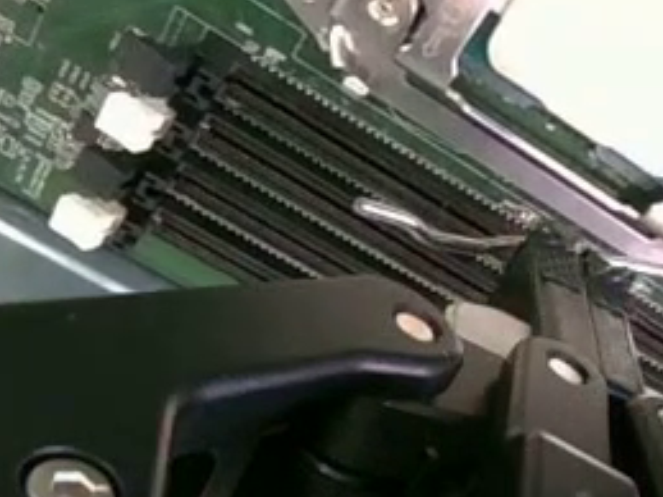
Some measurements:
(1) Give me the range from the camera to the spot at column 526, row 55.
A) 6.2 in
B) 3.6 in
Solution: A
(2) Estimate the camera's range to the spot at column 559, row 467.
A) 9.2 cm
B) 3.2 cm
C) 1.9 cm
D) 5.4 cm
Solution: A
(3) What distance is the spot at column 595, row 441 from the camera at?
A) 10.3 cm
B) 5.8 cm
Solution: A
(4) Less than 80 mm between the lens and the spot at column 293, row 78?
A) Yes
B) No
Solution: B
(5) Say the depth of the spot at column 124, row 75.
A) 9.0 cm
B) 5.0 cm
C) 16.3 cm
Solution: C
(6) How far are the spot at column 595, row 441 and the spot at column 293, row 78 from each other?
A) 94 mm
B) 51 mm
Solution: A
